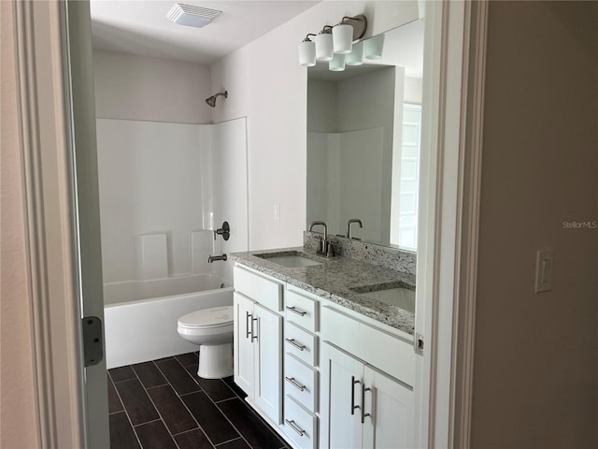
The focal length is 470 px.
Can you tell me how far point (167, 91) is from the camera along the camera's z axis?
425 cm

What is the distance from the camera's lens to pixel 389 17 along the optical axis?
236cm

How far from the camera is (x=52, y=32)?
27.6 inches

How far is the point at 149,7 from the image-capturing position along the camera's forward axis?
290 centimetres

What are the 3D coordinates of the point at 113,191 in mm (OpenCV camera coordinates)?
(-1611, -288, 4098)

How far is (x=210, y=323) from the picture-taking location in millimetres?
3090

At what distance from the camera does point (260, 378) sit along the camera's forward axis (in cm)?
259

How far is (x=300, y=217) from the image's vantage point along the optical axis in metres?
3.13

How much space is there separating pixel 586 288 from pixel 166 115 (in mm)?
3686

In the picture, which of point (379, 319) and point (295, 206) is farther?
point (295, 206)

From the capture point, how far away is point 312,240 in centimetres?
298

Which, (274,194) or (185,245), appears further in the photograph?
(185,245)

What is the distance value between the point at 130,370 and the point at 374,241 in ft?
6.53

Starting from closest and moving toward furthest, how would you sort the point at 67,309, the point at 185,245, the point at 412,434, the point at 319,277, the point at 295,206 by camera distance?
the point at 67,309 < the point at 412,434 < the point at 319,277 < the point at 295,206 < the point at 185,245

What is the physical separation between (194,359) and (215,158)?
1.86 m

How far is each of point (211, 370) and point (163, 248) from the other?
5.02 feet

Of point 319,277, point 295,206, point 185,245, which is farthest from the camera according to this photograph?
point 185,245

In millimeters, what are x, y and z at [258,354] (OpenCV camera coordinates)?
(-223, 709, 2584)

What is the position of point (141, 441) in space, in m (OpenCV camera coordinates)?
(-0.81, 1.12, 2.44)

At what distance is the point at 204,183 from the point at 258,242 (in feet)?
3.73

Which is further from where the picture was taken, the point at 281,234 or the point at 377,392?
the point at 281,234

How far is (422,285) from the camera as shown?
124cm

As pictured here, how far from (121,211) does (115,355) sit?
4.37 feet
